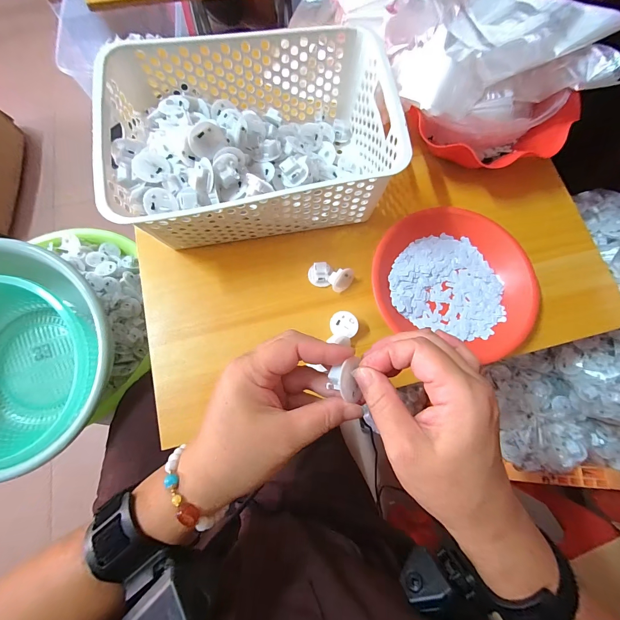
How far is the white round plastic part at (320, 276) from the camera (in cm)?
38.9
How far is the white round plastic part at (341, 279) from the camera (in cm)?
38.4
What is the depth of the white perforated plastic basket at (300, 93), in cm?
37.0
